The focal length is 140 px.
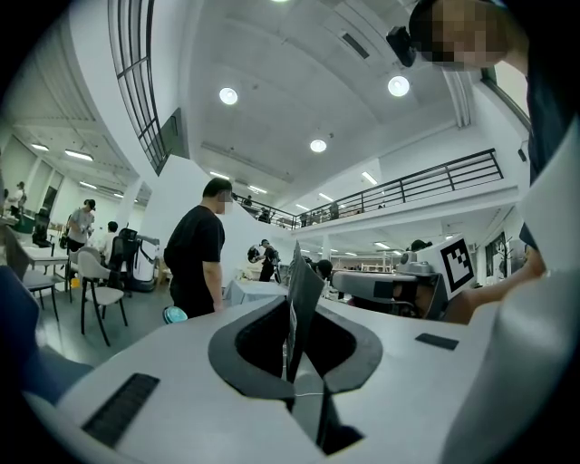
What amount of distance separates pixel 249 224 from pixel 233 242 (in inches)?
37.43

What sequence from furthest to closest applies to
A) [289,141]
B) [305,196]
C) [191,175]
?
1. [305,196]
2. [289,141]
3. [191,175]

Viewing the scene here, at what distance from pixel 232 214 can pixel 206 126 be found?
4.745 meters

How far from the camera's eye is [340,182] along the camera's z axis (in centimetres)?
796.7

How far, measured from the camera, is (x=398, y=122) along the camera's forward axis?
3.532 metres

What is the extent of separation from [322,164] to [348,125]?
2.590 m

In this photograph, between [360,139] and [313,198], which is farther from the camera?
[313,198]

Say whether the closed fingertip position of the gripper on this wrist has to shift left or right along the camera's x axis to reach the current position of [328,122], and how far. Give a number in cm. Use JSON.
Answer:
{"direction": "right", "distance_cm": 148.1}

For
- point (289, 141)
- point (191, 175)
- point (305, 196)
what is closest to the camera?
point (191, 175)

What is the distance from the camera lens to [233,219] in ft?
15.123

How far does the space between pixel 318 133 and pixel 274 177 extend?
4264 mm

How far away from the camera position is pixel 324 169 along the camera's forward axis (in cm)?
709.0

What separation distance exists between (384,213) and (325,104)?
4363 mm

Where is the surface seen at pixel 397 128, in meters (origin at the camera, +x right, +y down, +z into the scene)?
(3.943, -3.834, 3.645)

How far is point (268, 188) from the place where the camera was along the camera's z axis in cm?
1021.4

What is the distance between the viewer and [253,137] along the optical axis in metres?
5.779

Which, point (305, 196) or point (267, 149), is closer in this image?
point (267, 149)

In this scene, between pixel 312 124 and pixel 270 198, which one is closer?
pixel 312 124

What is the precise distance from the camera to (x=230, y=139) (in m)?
5.895

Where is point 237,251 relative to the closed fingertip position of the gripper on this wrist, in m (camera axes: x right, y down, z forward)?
(-1.869, 0.662, 4.484)

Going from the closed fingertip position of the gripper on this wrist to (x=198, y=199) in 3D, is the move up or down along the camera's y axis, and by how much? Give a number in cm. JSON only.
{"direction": "up", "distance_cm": 106.1}

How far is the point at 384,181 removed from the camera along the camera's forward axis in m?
4.380

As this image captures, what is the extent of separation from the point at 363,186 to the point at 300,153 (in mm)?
4420

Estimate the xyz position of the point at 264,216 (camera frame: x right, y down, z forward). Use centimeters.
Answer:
(-152.2, -83.6, 760.5)

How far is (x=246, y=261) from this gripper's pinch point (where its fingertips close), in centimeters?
509.2

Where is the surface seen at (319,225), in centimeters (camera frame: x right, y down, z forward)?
(123.2, -25.5, 596.0)

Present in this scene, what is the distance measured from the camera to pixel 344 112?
13.223 ft
